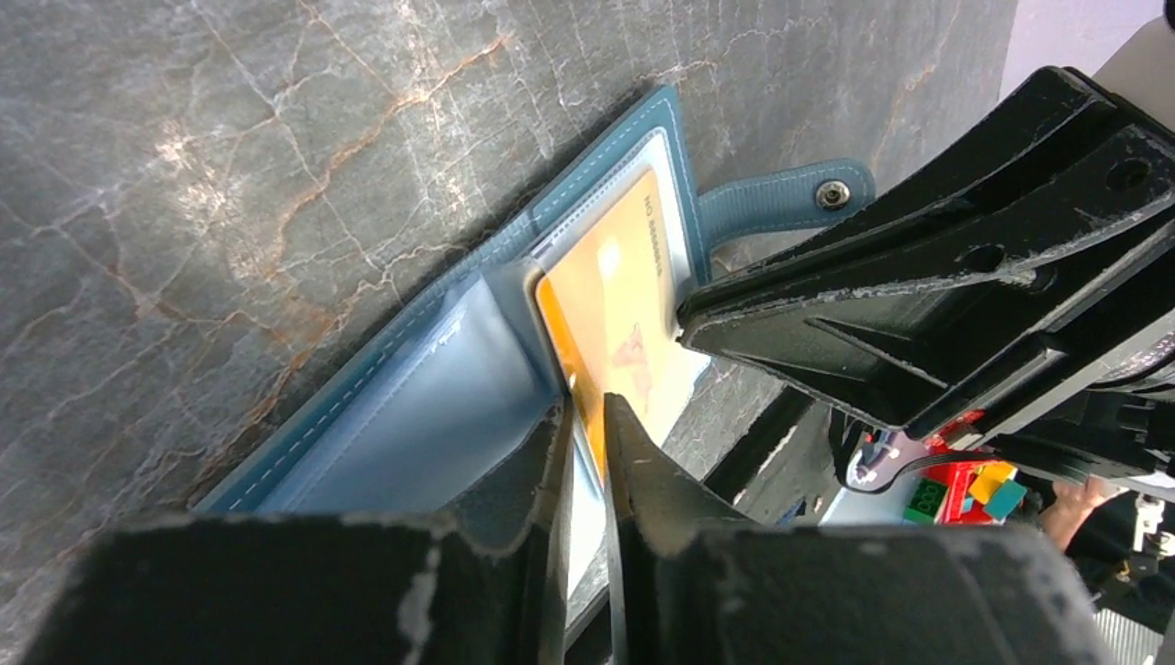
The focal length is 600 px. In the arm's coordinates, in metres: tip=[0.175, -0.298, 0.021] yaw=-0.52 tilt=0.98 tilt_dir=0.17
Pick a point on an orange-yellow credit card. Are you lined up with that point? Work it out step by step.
Orange-yellow credit card: pixel (606, 290)
Going straight down, the gripper lands at: (548, 393)
Gap right in the picture ~ 0.011 m
Gap up in the picture ~ 0.028 m
Picture right, in the arm's axes = (cos(yaw), sin(yaw)) = (cos(-0.52), sin(-0.52)) = (0.868, -0.497)
Picture up, in the arm's axes = (-sin(yaw), cos(yaw)) = (0.497, 0.868)
Move = gap right * picture right + gap up * picture up = 0.011 * (0.868, -0.497) + 0.028 * (0.497, 0.868) = (0.023, 0.019) m
Goal = tip + move = (0.175, -0.298) + (0.023, 0.019) = (0.198, -0.279) m
Length of the move = sqrt(0.023**2 + 0.019**2) = 0.030 m
Lined up (within 0.02 m)? 0.030 >= 0.02, so no
